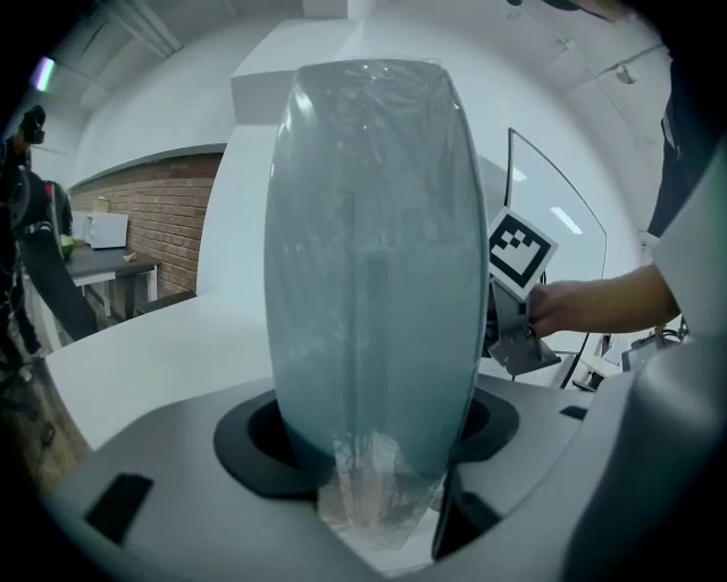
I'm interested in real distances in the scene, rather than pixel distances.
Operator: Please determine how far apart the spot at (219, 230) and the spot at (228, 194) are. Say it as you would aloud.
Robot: one hundred forty-five millimetres
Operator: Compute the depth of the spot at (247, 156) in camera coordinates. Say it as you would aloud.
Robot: four hundred ninety-five millimetres
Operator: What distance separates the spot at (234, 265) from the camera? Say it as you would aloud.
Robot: five hundred sixty-seven millimetres
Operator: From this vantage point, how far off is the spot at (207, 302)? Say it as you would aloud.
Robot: four hundred seventy-four millimetres
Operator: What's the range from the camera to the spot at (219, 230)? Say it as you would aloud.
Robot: five hundred forty-one millimetres
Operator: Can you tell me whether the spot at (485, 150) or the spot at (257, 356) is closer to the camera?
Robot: the spot at (257, 356)
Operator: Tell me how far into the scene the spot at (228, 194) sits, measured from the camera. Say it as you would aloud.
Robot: five hundred nineteen millimetres
